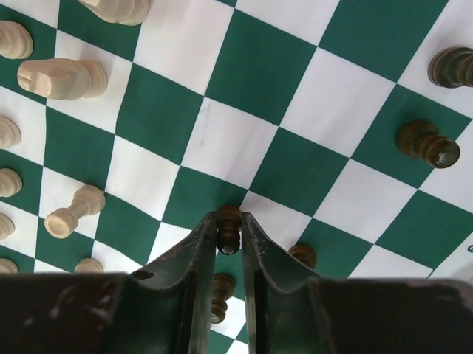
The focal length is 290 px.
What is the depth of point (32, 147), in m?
0.157
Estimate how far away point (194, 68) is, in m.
0.128
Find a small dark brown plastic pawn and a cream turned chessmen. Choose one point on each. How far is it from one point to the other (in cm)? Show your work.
Small dark brown plastic pawn: at (224, 282), depth ≈ 17.2 cm
Cream turned chessmen: at (61, 221), depth ≈ 13.7 cm
Offset across the image ≈ 8.7 cm
Depth offset = 17.2 − 13.7 = 3.5 cm
Total distance = √(offset across the image² + depth offset²) = √(8.7² + 3.5²) = 9.4 cm
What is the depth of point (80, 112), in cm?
14.4
